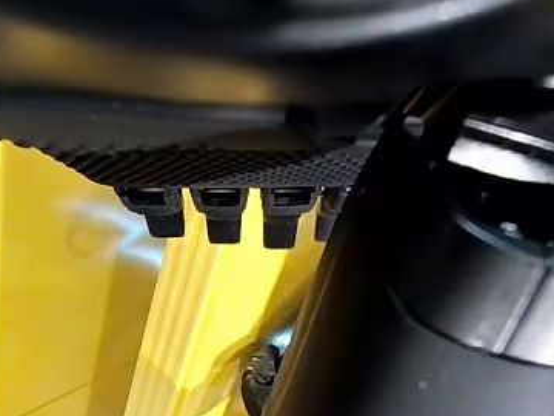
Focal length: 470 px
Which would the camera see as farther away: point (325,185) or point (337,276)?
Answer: point (325,185)
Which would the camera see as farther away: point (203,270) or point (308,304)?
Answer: point (203,270)
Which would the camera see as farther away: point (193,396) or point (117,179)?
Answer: point (193,396)
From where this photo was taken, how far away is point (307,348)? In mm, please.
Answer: 68
